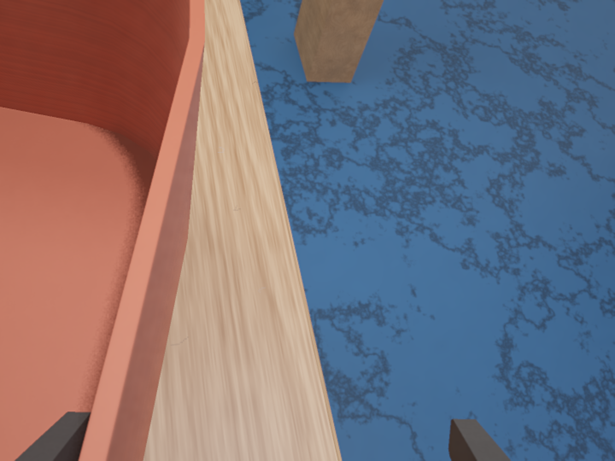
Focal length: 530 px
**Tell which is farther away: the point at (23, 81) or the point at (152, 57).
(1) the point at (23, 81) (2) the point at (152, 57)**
(1) the point at (23, 81)

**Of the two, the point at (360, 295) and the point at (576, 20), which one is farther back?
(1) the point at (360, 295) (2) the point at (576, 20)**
(2) the point at (576, 20)

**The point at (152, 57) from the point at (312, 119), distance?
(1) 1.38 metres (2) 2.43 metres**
(1) 1.38 metres

